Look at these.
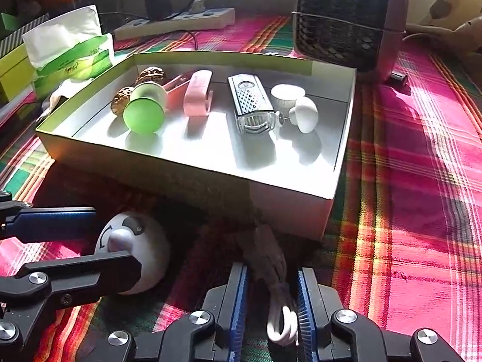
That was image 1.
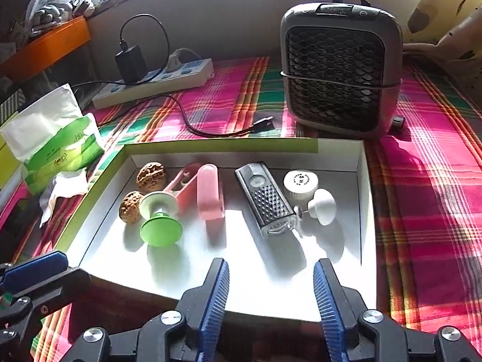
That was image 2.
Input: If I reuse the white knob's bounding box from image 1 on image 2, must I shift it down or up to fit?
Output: Down
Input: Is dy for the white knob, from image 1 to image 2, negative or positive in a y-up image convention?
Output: Negative
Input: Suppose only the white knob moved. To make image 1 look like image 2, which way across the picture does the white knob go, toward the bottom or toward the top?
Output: Toward the bottom
